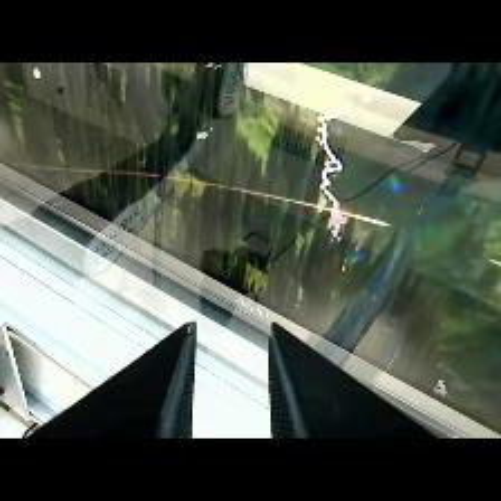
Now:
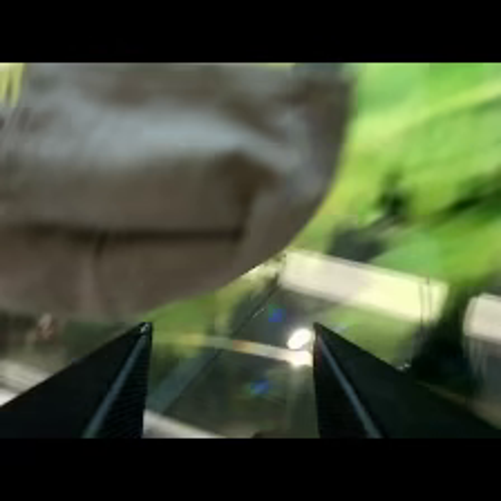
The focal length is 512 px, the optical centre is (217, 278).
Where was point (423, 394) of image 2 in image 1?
on the gripper
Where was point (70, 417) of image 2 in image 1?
on the gripper
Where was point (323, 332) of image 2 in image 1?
on the gripper
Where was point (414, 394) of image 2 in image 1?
on the gripper
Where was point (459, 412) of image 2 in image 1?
on the gripper
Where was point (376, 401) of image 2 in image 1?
on the gripper
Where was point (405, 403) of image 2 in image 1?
on the gripper
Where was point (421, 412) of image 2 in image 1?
on the gripper
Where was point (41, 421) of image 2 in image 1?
on the gripper
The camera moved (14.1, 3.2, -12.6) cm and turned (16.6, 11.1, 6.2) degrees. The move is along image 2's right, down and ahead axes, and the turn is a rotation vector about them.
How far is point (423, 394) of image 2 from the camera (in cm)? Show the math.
In image 1: it moves with the camera, so can't triangulate
Estimated depth ≈ 11.6 cm
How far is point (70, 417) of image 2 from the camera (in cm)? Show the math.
In image 1: it moves with the camera, so can't triangulate
Estimated depth ≈ 10.4 cm
